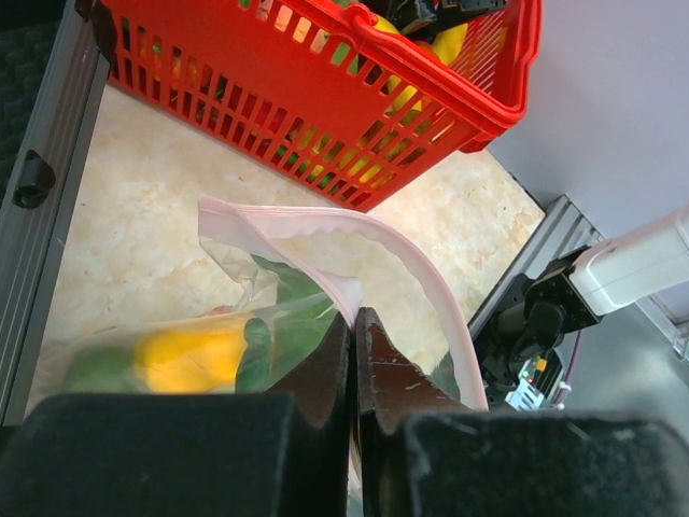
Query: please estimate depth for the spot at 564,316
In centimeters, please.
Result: 47.1
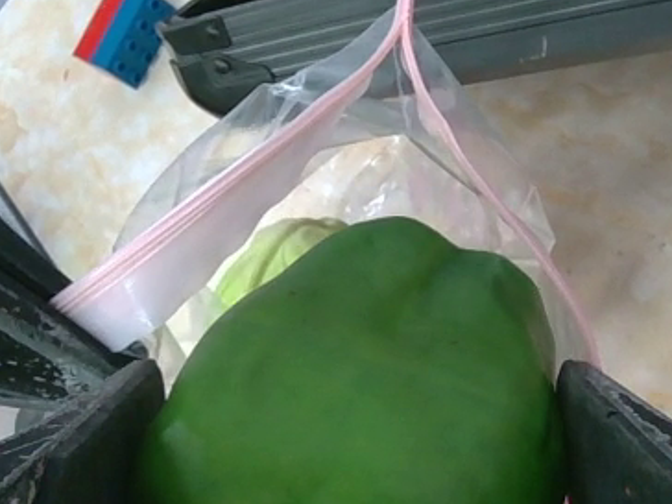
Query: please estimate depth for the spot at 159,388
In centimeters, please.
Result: 13.9
